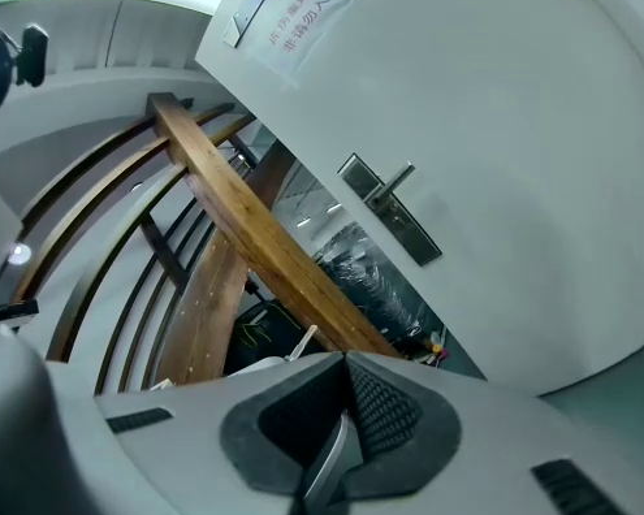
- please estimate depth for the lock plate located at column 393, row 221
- 0.492 m
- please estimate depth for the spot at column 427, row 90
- 0.314 m
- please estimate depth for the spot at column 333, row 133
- 0.473 m
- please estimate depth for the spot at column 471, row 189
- 0.359 m
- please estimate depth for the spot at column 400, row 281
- 1.313 m
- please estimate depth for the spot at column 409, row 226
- 0.476 m
